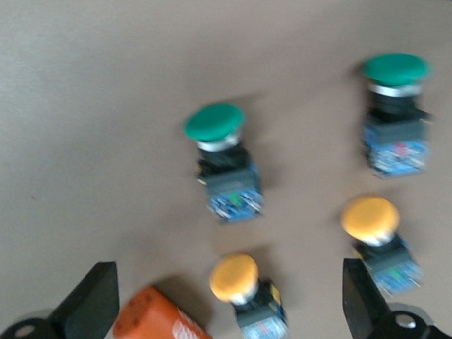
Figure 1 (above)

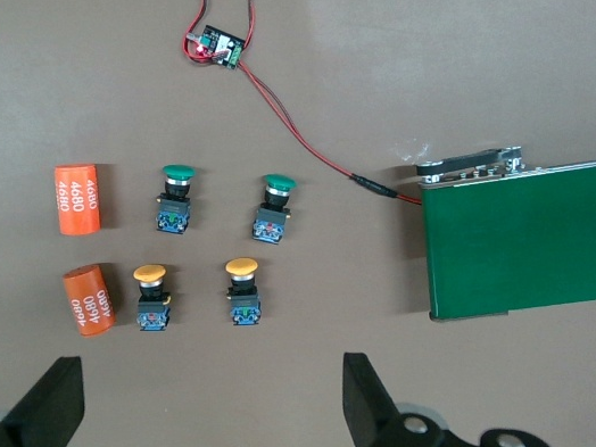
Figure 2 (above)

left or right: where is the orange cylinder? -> left
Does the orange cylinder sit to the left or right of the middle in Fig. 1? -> left
